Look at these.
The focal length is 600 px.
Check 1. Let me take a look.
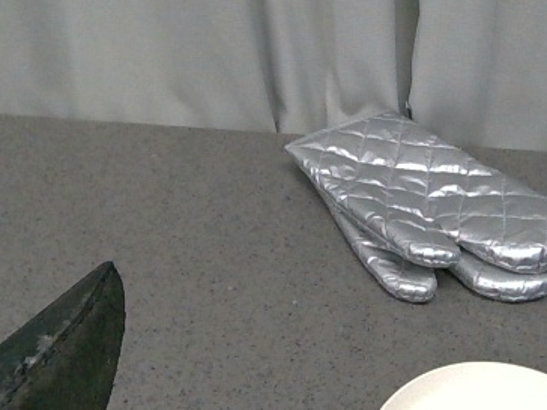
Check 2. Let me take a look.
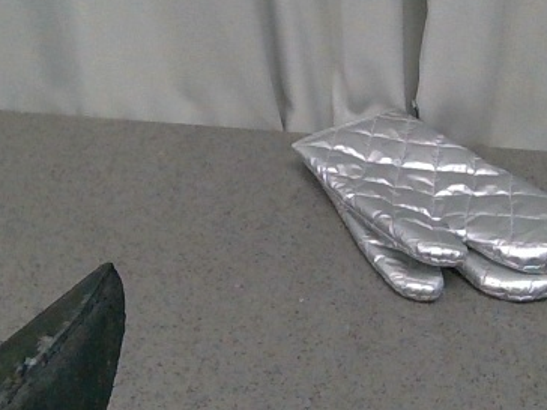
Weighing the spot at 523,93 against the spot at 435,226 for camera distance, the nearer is the spot at 435,226.
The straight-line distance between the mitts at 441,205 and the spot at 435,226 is 4.6 cm.
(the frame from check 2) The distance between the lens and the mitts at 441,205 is 54.0 cm.
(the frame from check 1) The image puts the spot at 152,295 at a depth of 50.0 cm.
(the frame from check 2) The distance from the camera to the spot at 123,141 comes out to 68.8 cm.
